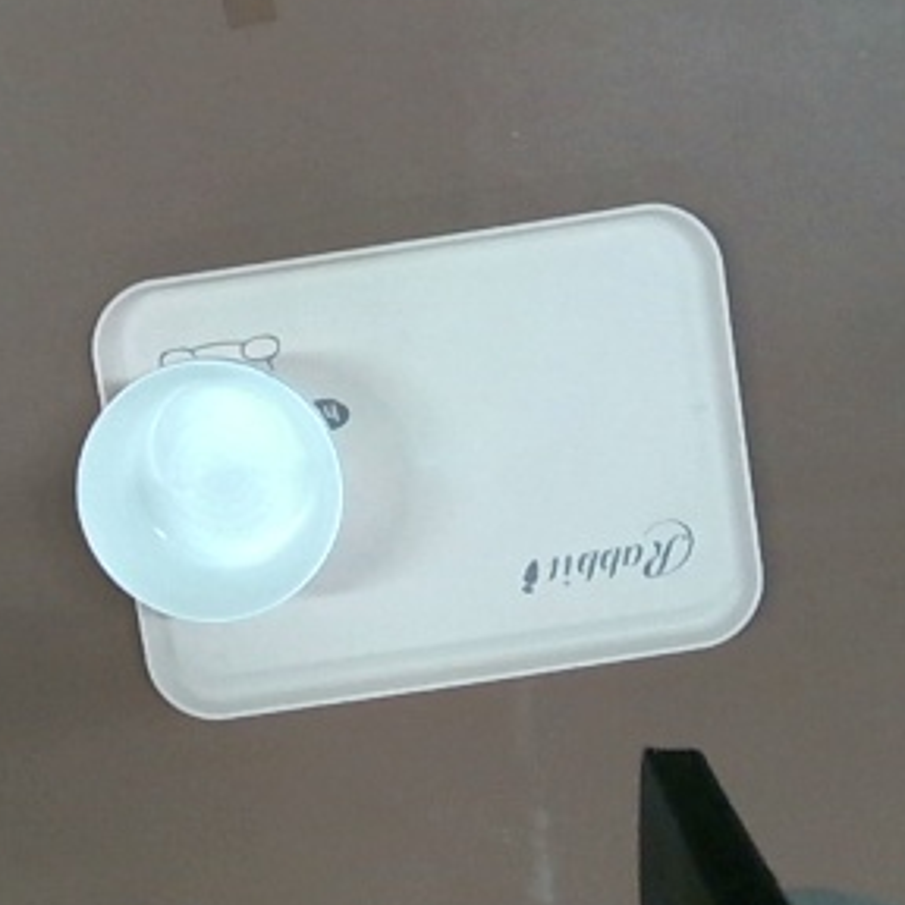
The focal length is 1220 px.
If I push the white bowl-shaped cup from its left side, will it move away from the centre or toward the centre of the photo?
Toward the centre

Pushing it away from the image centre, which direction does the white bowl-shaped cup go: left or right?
Left

